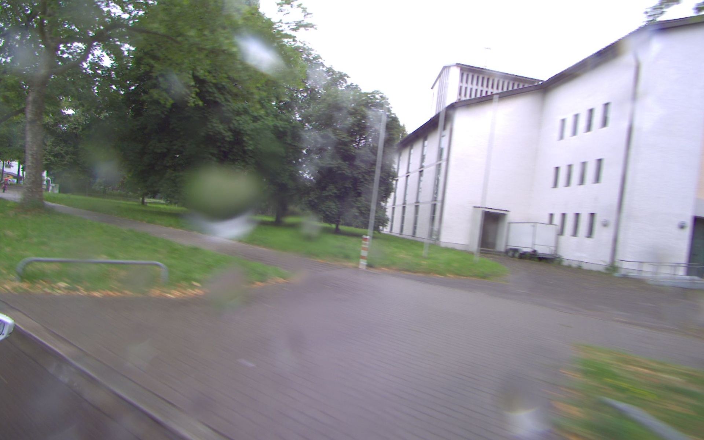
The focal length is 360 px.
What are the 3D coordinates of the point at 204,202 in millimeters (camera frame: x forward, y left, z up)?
(20374, 8406, 1505)

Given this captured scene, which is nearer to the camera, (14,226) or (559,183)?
(14,226)

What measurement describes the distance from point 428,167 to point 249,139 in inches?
617

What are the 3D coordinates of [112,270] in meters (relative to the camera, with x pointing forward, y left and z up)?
(6.47, 4.31, -0.71)

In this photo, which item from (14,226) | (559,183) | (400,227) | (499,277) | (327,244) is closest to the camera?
(14,226)

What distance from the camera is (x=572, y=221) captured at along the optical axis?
2172 centimetres

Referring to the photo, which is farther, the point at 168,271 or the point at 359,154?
the point at 359,154

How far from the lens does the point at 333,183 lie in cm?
2382

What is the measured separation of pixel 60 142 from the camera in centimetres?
4068

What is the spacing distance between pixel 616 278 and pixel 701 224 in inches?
299

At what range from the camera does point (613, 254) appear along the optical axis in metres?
18.6

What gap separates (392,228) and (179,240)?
30.8 meters

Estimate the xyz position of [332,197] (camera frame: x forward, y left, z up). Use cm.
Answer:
(2404, 143, 206)

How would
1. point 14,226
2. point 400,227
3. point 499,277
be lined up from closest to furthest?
point 14,226, point 499,277, point 400,227

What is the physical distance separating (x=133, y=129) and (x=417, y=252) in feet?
59.1

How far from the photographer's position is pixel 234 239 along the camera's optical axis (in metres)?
13.3

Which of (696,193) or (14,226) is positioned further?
(696,193)

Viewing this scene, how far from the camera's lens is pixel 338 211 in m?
23.6

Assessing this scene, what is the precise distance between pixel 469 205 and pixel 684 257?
11497 mm

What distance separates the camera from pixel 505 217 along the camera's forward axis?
2489cm

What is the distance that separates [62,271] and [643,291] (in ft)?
59.0

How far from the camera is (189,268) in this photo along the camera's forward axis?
7364 mm

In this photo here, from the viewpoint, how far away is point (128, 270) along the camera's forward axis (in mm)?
6622
